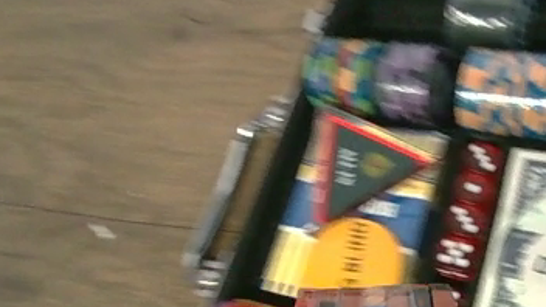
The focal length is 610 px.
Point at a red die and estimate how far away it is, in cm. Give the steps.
Location: (458, 251)
Edges: (434, 253), (475, 262)
Span in the image = √((475 - 434)² + (262 - 253)²) = 42 px
True span ≈ 1.8 cm
Depth = focal length · true span / span in the image = 610 · 1.8 / 42 = 26.1 cm
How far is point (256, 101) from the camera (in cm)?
36.5
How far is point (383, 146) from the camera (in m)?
0.284
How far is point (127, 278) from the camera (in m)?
0.339
